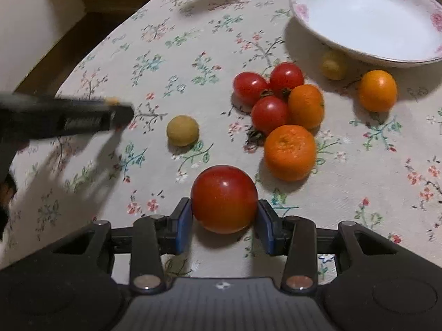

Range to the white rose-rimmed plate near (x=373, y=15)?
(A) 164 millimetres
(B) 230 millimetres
(B) 230 millimetres

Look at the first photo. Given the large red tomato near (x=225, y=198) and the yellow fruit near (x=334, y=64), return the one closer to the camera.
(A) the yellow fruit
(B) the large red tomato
(B) the large red tomato

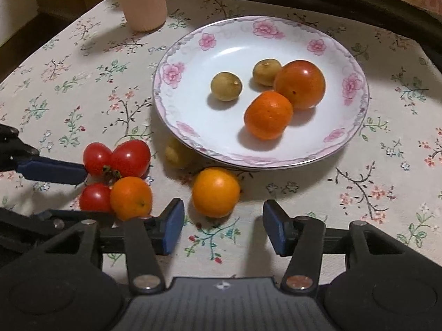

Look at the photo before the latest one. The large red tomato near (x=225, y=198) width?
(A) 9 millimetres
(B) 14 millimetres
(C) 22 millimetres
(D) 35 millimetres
(D) 35 millimetres

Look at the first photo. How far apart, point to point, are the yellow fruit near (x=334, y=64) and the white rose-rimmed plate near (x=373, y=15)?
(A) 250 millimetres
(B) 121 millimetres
(B) 121 millimetres

